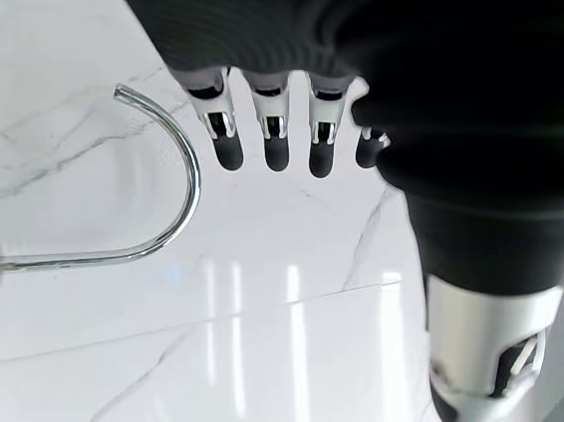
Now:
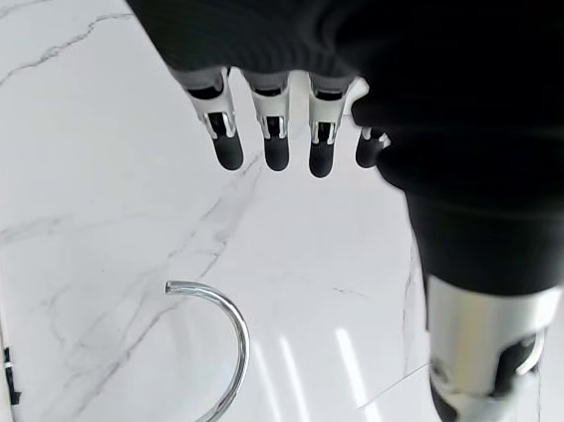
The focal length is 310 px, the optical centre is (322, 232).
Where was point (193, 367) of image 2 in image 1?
[131, 206]
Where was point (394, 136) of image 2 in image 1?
on the gripper
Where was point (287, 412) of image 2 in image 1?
[220, 282]
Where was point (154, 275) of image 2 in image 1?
[106, 93]
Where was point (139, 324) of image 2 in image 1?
[77, 139]
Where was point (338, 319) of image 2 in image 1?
[295, 217]
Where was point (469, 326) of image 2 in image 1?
on the gripper
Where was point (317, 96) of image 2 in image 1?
on the gripper
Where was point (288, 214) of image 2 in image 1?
hidden
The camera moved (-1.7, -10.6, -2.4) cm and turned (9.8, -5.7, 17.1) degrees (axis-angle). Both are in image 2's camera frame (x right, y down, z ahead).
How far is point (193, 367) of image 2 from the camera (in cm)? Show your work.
Same point in image 1: (131, 206)
Lens distortion: small
With the camera's turn undone = (131, 206) rotated by (-9.8, 5.7, -17.1) degrees = (177, 309)
Parallax in y = 309 − 367 = -58 px
Pixels from centre = 309 − 232 = 77 px
Depth = (focal length × move down − pixels from centre × move ahead) / parallax = (310 × (-10.6) − 77 × (-2.4)) / (-58) = (-3286 − (-184.8)) / (-58) = -3101.2 / (-58) = 53.5 cm
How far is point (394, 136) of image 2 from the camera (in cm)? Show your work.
Same point in image 1: it moves with the camera, so can't triangulate
Depth ≈ 6.4 cm
